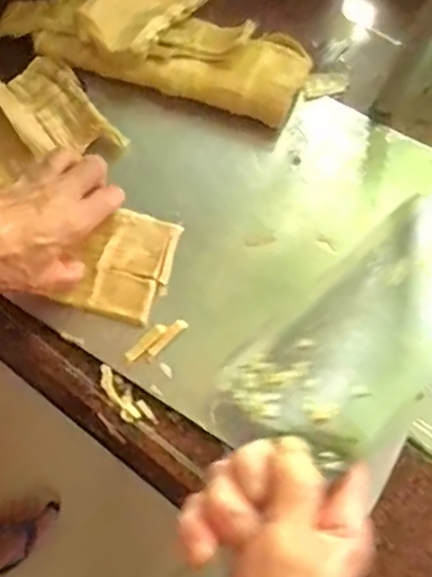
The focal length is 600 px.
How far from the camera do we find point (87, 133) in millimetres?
471

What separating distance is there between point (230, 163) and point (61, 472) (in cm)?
118.0

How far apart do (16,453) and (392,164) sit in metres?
1.266

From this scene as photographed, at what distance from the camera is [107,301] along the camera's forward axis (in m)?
0.425

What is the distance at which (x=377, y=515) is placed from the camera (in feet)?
1.320

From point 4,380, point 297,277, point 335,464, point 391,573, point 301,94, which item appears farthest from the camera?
point 4,380

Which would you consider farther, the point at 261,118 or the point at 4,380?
the point at 4,380

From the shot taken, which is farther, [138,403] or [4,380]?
[4,380]

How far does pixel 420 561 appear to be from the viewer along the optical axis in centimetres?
39.8

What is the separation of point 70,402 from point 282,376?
166 millimetres

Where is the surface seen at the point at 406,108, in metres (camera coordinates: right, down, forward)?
(0.159, -0.150, 0.501)

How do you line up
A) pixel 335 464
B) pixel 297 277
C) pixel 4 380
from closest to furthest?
pixel 335 464 → pixel 297 277 → pixel 4 380

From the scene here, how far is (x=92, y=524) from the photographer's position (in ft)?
3.749

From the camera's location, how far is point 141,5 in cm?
49.2

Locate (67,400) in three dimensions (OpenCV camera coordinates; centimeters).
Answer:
(-10.4, 7.8, 42.3)

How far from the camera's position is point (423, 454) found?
41.5cm

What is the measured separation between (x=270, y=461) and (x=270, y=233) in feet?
0.668

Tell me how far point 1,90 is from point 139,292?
0.655ft

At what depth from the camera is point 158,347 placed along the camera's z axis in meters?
0.426

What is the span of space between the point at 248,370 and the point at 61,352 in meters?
0.155

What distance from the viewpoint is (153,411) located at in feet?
1.374

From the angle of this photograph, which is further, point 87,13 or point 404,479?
point 87,13

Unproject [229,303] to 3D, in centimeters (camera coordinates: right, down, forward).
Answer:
(0.9, 1.1, 44.3)
